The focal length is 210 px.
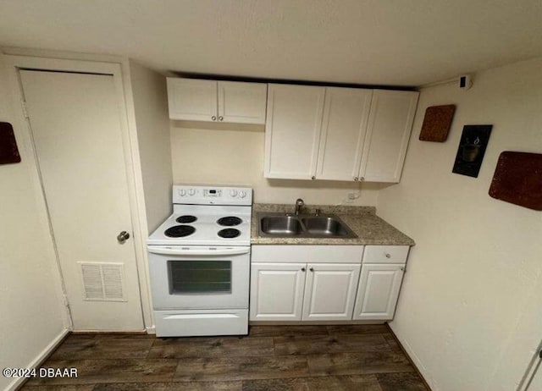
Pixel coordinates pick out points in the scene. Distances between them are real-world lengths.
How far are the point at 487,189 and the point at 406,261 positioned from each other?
877mm

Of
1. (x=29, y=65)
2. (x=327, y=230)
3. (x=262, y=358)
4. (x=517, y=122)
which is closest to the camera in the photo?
(x=517, y=122)

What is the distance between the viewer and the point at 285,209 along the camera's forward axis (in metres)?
2.32

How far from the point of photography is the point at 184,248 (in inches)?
64.0

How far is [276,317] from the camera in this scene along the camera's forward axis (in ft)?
6.23

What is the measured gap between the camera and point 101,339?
1794 mm

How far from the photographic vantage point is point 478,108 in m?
1.28

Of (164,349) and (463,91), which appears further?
(164,349)

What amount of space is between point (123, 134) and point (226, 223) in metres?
1.06

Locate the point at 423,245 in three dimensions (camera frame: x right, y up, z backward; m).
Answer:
(1.21, -0.39, -1.67)

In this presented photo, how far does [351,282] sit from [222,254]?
1.15 metres

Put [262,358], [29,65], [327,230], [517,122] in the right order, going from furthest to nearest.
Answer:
[327,230], [262,358], [29,65], [517,122]

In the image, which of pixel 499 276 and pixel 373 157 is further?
pixel 373 157

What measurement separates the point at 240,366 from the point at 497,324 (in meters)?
1.66

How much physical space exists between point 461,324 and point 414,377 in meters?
0.67

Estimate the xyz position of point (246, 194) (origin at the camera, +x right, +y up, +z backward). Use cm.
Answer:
(-25, 1, -217)

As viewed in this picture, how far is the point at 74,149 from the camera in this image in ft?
4.82

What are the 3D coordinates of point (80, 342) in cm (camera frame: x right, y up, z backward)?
(-159, -123, -175)

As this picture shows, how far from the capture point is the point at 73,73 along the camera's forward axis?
1.37 meters

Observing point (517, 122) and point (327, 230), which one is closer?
point (517, 122)

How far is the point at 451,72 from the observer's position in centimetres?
135

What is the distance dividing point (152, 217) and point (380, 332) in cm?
233

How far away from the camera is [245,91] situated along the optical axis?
1.75 metres
